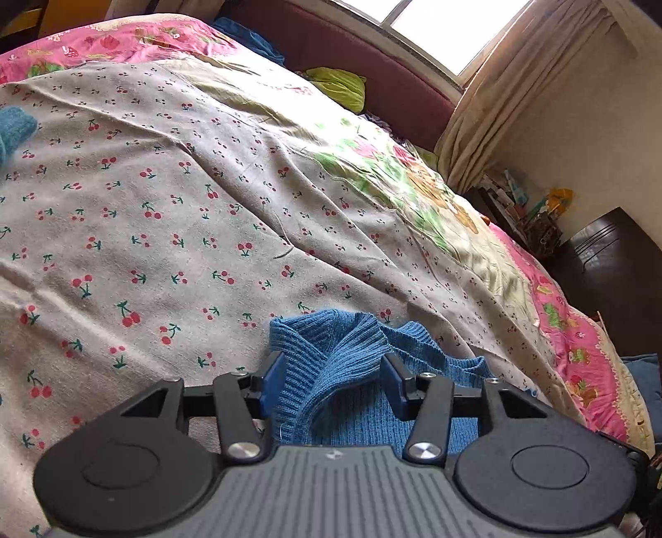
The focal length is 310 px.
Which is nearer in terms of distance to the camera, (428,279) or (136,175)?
(136,175)

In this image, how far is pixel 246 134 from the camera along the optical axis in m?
0.35

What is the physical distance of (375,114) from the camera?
5.501 feet

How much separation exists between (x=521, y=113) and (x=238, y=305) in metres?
2.12

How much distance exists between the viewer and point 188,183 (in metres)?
0.24

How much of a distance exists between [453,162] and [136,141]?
1834 mm

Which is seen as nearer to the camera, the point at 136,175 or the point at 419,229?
the point at 136,175

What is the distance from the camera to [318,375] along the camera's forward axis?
203 millimetres

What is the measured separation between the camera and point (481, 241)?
0.74 m

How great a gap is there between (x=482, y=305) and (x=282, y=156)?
40.0cm

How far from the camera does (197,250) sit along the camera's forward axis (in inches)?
8.75

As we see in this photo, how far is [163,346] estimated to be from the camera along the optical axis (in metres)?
0.16

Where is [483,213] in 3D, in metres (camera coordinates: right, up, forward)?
(0.767, 0.375, 1.418)

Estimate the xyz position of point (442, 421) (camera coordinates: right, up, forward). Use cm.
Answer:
(2.9, -3.5, 7.2)

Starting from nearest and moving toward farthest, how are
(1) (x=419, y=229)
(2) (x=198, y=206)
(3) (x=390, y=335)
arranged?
(2) (x=198, y=206)
(3) (x=390, y=335)
(1) (x=419, y=229)

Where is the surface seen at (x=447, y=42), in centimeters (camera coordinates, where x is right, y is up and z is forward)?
(79.6, 171.4, 153.7)

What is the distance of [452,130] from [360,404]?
75.03 inches

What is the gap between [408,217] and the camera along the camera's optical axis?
505mm

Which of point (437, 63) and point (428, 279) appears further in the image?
point (437, 63)

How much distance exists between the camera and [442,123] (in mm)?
1687

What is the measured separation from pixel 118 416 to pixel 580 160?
2.15 m

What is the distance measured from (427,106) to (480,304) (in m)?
1.67

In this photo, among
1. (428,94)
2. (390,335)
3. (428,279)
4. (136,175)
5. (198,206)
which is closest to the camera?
(136,175)
